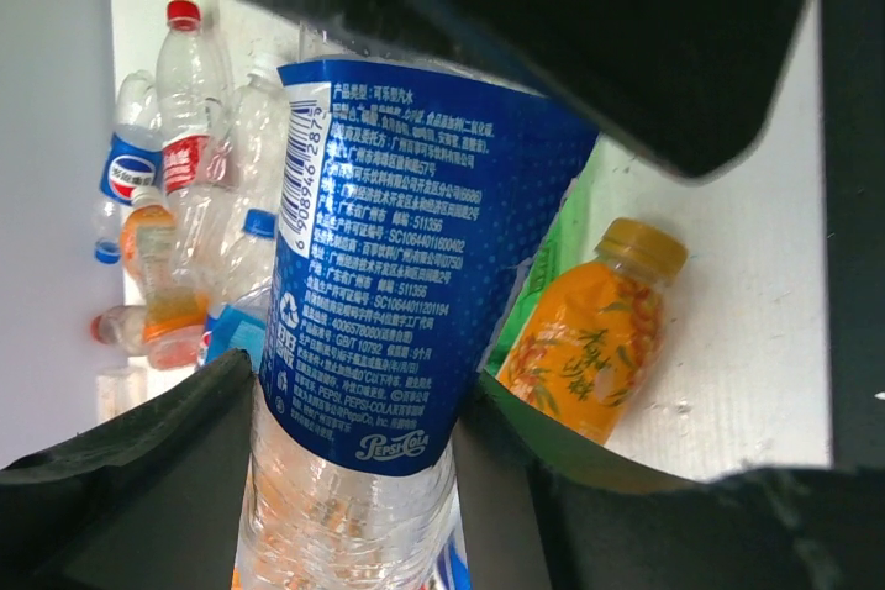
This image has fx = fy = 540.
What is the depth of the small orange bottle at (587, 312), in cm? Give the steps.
Real span: about 5.8 cm
Opposite edges: (547, 289), (657, 353)
Span in pixels = sqrt((657 - 547)^2 + (353 - 289)^2) = 127 px
Distance from the camera = focal length * real span / span in pixels = 540 * 5.8 / 127 = 24.7 cm
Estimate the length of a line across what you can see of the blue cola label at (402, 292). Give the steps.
Real span: about 7.6 cm
Opposite edges: (369, 472), (443, 73)
Span in pixels = sqrt((443 - 369)^2 + (472 - 73)^2) = 406 px
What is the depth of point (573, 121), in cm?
8.9
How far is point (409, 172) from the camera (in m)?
0.087
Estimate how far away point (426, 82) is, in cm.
8.3
